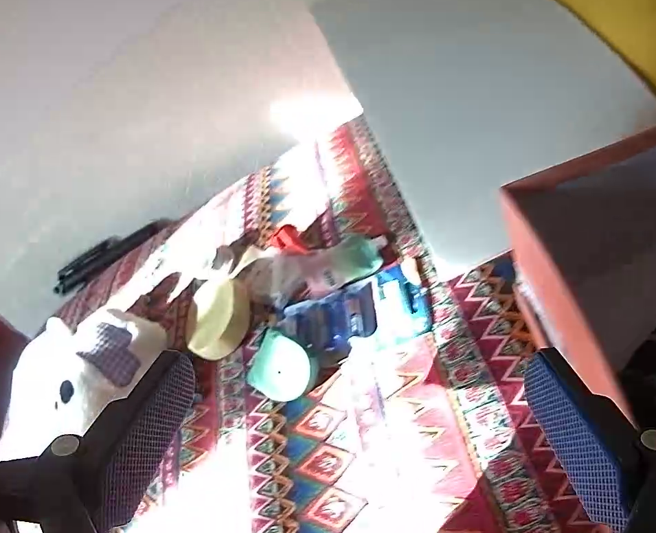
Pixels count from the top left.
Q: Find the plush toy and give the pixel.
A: <74, 375>
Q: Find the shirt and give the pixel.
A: I don't see any shirt in this image.
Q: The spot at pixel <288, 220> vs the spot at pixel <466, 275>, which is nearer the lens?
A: The spot at pixel <466, 275> is nearer the lens.
